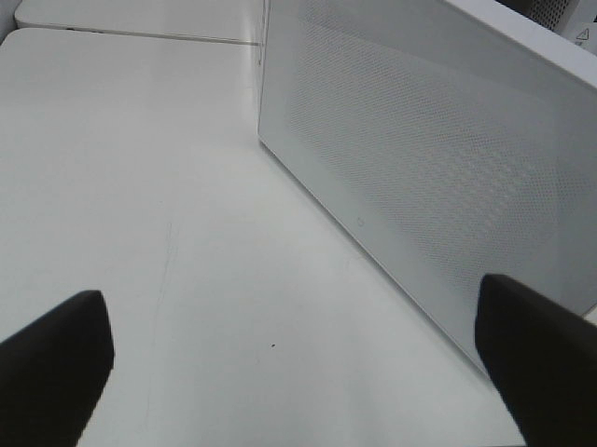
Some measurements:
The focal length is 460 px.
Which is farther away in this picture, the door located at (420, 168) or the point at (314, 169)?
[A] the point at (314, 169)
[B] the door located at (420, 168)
A
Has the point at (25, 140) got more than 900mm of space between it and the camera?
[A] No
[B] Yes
A
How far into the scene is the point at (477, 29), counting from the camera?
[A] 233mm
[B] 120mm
A
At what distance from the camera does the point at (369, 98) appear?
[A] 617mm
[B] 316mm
B
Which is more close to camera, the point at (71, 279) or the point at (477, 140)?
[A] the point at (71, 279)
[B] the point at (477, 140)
B
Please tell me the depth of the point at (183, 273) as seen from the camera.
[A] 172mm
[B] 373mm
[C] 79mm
B
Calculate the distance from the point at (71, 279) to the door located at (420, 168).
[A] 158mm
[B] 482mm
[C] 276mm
C
